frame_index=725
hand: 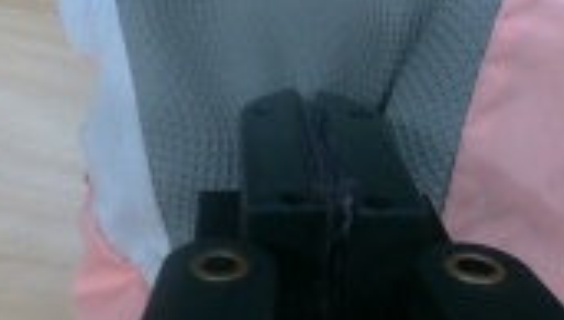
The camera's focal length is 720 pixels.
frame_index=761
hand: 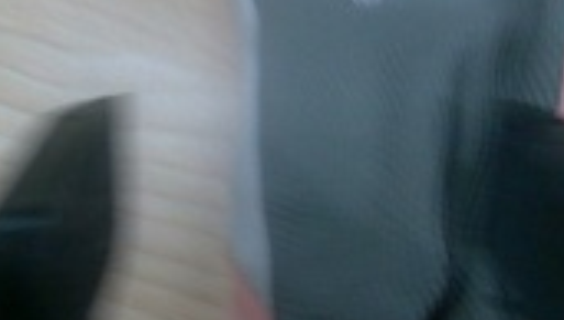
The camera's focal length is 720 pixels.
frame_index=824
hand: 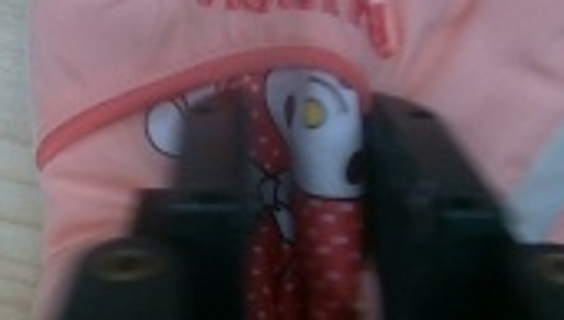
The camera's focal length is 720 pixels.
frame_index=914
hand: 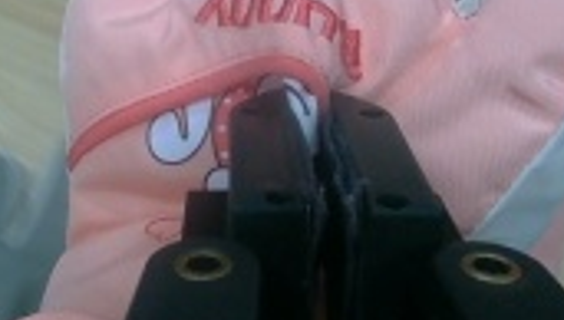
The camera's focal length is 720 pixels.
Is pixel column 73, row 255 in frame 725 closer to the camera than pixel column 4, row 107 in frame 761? no
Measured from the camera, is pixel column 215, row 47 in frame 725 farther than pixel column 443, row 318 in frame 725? yes
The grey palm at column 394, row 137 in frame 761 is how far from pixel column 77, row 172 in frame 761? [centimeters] 5.0 centimeters
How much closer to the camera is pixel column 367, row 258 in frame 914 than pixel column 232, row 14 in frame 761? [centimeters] 9.8 centimeters
